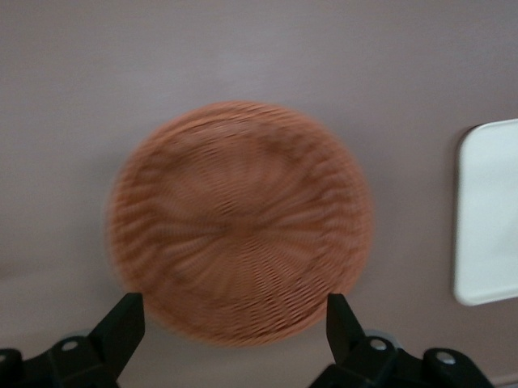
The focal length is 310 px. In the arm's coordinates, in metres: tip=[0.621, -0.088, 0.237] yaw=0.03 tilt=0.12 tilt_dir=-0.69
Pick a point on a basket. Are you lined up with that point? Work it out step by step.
Basket: at (239, 219)
Where the gripper would land: (233, 197)
Error right in the image ≈ 0.006 m
Error up in the image ≈ -0.028 m
Image right, in the arm's axes = (cos(yaw), sin(yaw)) = (cos(0.03), sin(0.03)) = (1.000, 0.030)
Image up, in the arm's axes = (-sin(yaw), cos(yaw)) = (-0.030, 1.000)
Move = error right × image right + error up × image up = 0.006 × (1.000, 0.030) + (-0.028) × (-0.030, 1.000) = (0.007, -0.028) m
Target = tip + move = (0.621, -0.088) + (0.007, -0.028) = (0.628, -0.116) m
Distance to move = √(0.007² + (-0.028)²) = 0.029 m
Lined up (within 0.02 m)? 0.029 ≥ 0.02, so no
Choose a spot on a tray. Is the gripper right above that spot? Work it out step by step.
Tray: at (490, 210)
Where the gripper would land: (233, 197)
Error right in the image ≈ 0.353 m
Error up in the image ≈ -0.036 m
Image right, in the arm's axes = (cos(yaw), sin(yaw)) = (cos(0.03), sin(0.03)) = (1.000, 0.030)
Image up, in the arm's axes = (-sin(yaw), cos(yaw)) = (-0.030, 1.000)
Move = error right × image right + error up × image up = 0.353 × (1.000, 0.030) + (-0.036) × (-0.030, 1.000) = (0.354, -0.025) m
Target = tip + move = (0.621, -0.088) + (0.354, -0.025) = (0.975, -0.113) m
Distance to move = √(0.354² + (-0.025)²) = 0.355 m
Lined up (within 0.02 m)? 0.355 ≥ 0.02, so no
